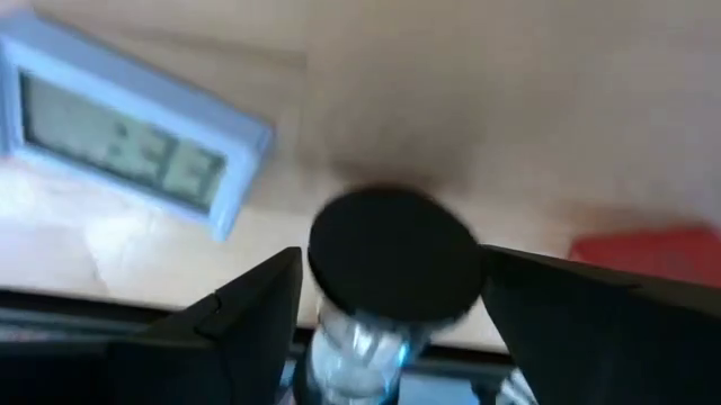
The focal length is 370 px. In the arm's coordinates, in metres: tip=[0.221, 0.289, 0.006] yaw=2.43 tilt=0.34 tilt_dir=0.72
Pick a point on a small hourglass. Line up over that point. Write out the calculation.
Small hourglass: at (393, 264)
Going straight down, the gripper lands at: (393, 224)
Error right in the picture ≈ -0.002 m
Error up in the picture ≈ 0.014 m (measured parallel to the ground, though from here the point appears below the landing spot)
Picture right, in the arm's axes = (cos(yaw), sin(yaw)) = (cos(2.43), sin(2.43)) = (-0.757, 0.653)
Picture up, in the arm's axes = (-sin(yaw), cos(yaw)) = (-0.653, -0.757)
Move = error right · picture right + error up · picture up = -0.002 · (-0.757, 0.653) + 0.014 · (-0.653, -0.757) = (-0.008, -0.012) m
New position = tip + move = (0.221, 0.289) + (-0.008, -0.012) = (0.213, 0.277) m
Distance to move = √((-0.008)² + (-0.012)²) = 0.014 m
Lined up to begin with (within 0.02 m)? 0.014 < 0.02, so yes
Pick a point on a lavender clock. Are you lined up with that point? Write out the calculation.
Lavender clock: at (124, 134)
Going straight down, the gripper lands at: (393, 224)
Error right in the picture ≈ -0.069 m
Error up in the picture ≈ 0.040 m
Picture right, in the arm's axes = (cos(yaw), sin(yaw)) = (cos(2.43), sin(2.43)) = (-0.757, 0.653)
Picture up, in the arm's axes = (-sin(yaw), cos(yaw)) = (-0.653, -0.757)
Move = error right · picture right + error up · picture up = -0.069 · (-0.757, 0.653) + 0.040 · (-0.653, -0.757) = (0.026, -0.075) m
New position = tip + move = (0.221, 0.289) + (0.026, -0.075) = (0.247, 0.214) m
Distance to move = √(0.026² + (-0.075)²) = 0.079 m
Lined up (within 0.02 m)? 0.079 ≥ 0.02, so no
